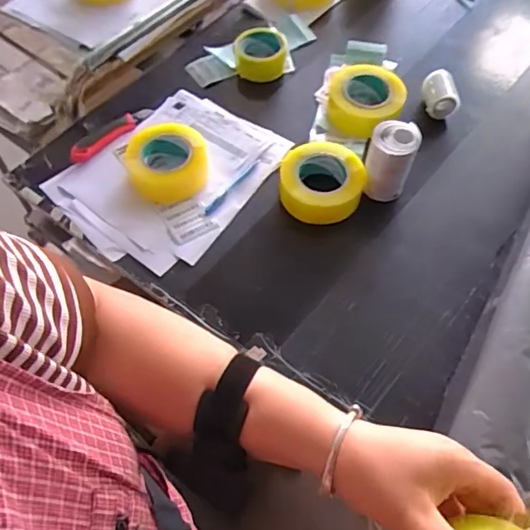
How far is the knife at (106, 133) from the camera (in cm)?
86.1
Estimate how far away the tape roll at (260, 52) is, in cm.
93.6
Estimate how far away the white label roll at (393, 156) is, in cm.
75.9
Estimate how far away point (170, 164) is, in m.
0.78
